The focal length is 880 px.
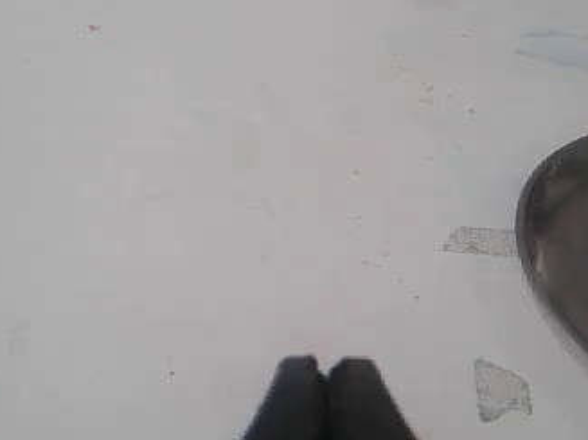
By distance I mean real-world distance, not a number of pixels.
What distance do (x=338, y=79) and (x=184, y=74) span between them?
9.6 cm

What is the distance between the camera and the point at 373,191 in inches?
17.63

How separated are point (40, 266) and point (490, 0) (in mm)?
429

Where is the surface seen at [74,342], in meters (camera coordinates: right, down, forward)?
(-0.085, 0.047, 0.348)

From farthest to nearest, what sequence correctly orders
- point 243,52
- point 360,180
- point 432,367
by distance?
point 243,52, point 360,180, point 432,367

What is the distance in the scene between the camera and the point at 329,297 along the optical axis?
0.379 metres

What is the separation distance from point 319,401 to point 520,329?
0.285m

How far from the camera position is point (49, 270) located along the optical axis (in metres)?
0.383

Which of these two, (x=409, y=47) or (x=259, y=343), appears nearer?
(x=259, y=343)

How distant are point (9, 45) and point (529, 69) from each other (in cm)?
33.3

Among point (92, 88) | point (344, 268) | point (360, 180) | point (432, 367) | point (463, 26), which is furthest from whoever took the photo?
point (463, 26)

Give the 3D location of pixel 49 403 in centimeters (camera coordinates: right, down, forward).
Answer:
(-8.7, 6.5, 32.4)

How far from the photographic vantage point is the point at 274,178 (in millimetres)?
452

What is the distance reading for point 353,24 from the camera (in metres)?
0.623

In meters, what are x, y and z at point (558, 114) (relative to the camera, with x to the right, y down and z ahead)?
(0.159, -0.064, 0.526)

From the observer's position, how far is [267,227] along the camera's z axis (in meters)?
0.418

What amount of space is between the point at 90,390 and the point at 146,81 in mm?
250

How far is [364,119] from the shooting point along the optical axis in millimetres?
511

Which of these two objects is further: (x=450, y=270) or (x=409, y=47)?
(x=409, y=47)

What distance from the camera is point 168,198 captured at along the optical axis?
17.03 inches

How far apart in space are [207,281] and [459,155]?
0.569 ft

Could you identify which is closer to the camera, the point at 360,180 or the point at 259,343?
the point at 259,343

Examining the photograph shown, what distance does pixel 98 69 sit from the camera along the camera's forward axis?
0.541 meters
